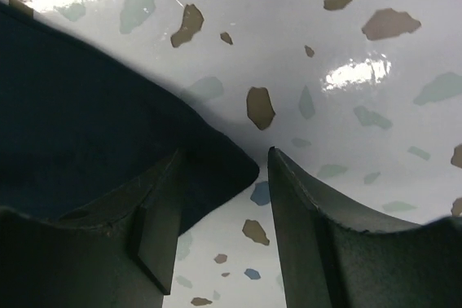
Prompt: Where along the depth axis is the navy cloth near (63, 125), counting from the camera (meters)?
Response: The camera is separated from the navy cloth near (63, 125) by 0.155 metres.

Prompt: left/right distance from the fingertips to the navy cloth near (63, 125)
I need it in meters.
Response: Measured left/right from the fingertips, the navy cloth near (63, 125) sits 0.079 metres left.

